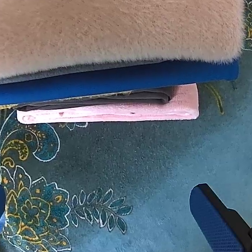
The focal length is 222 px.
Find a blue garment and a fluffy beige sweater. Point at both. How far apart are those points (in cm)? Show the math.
Blue garment: pixel (91, 84), depth ~ 22.6 cm
Fluffy beige sweater: pixel (91, 8), depth ~ 14.3 cm
Offset across the image ~ 4.3 cm
Depth offset = 22.6 - 14.3 = 8.3 cm
Total distance = sqrt(offset across the image**2 + depth offset**2) = sqrt(4.3**2 + 8.3**2) = 9.3 cm
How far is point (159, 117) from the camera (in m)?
0.332
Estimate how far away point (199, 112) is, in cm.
33.2
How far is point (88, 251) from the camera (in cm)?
30.9
